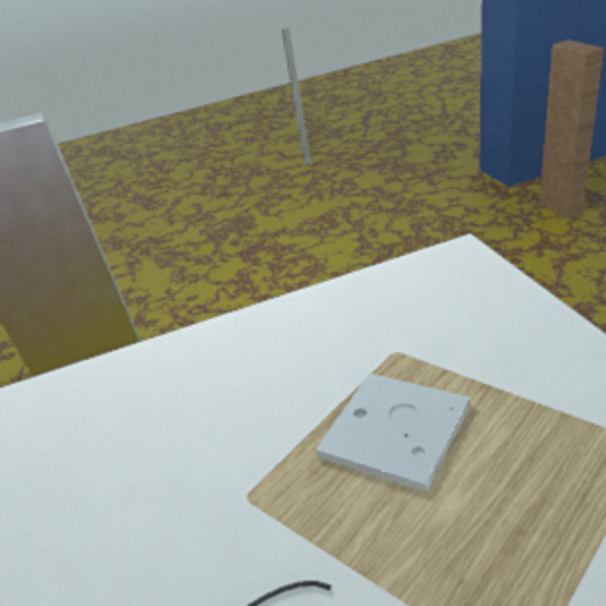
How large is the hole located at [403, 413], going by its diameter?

4.2cm.

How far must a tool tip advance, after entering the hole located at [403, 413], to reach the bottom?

0.4cm.

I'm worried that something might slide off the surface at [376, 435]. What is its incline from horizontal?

0°.

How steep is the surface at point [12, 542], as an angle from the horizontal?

0°.

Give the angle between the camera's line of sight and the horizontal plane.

33°.

